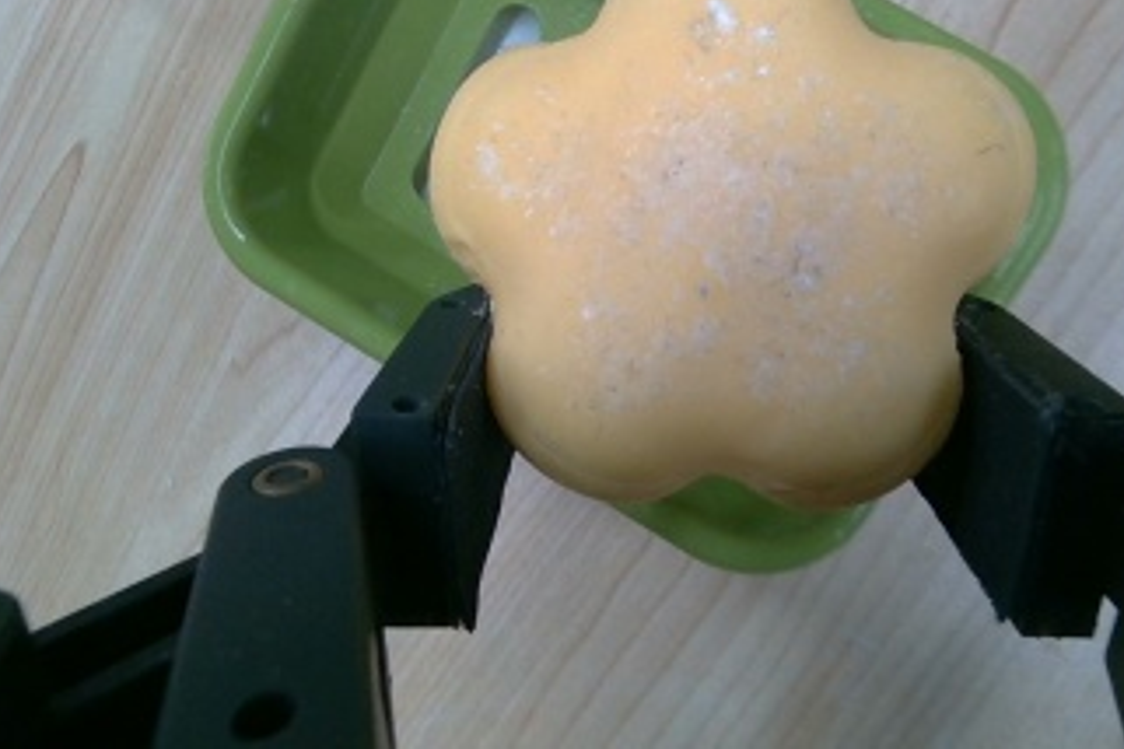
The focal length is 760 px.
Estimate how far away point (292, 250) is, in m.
0.14
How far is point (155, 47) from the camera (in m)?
0.17
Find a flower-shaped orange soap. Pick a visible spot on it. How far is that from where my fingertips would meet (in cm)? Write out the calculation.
Where the fingertips would meet: pixel (695, 379), depth ≈ 11.4 cm
Flower-shaped orange soap: pixel (730, 173), depth ≈ 7.2 cm
Ahead = object depth − fingertip depth = 7.2 − 11.4 = -4.2 cm
Right of the fingertips ≈ 0.0 cm
Down from the fingertips ≈ -2.2 cm
Straight-line distance = √(ahead² + right² + down²) = √((-4.2)² + 0.0² + (-2.2)²) = 4.7 cm
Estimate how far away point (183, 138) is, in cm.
17.1
